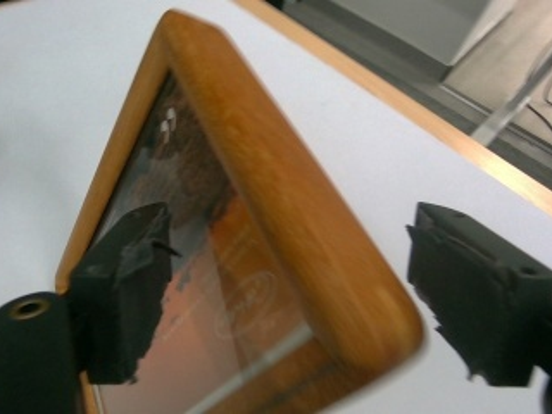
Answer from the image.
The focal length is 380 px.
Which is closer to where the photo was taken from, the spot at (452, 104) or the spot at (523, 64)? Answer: spot at (452, 104)
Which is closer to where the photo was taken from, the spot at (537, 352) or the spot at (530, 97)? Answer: spot at (537, 352)
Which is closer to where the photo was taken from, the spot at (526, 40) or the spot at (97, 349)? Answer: spot at (97, 349)
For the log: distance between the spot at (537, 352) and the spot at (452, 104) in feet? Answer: 5.5
